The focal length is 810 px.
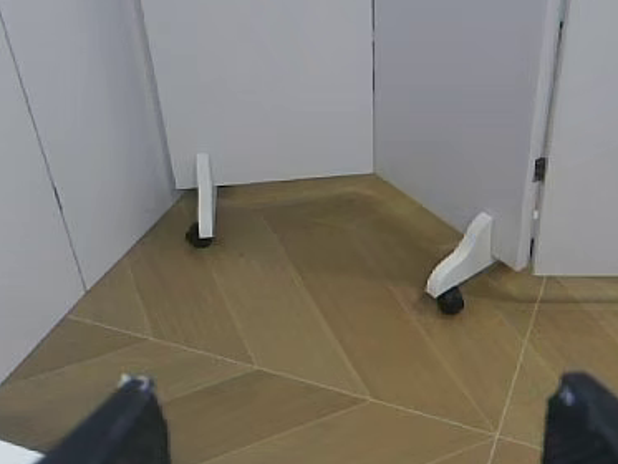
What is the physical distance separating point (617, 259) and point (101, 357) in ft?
2.832

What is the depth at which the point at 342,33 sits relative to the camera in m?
1.421

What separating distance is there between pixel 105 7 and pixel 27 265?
1.428 feet

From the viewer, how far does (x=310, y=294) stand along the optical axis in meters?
1.435

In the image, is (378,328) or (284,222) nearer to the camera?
(378,328)

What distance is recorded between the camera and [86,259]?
146.1 centimetres

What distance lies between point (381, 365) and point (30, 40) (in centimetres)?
71.4

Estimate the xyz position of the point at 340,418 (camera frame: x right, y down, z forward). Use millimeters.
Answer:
(47, 277, 1208)

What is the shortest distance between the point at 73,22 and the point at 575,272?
90.8 centimetres

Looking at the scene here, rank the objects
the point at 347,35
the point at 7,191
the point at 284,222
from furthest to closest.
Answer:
1. the point at 284,222
2. the point at 347,35
3. the point at 7,191

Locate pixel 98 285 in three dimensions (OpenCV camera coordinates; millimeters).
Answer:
(-375, 96, 1486)

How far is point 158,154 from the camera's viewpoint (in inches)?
64.16

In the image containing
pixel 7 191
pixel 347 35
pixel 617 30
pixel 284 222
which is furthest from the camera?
pixel 284 222

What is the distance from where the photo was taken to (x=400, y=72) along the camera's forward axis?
141.0cm

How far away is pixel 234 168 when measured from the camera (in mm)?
1614

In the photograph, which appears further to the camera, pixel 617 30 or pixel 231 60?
pixel 231 60

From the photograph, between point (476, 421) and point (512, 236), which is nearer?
point (476, 421)

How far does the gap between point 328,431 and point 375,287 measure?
327 mm

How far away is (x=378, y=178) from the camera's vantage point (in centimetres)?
170.1

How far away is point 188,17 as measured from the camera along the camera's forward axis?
1.410 m

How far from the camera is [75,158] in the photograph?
1.365m

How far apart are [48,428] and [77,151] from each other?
44.2 cm

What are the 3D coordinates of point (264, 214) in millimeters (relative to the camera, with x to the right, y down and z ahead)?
(-89, -35, 1638)
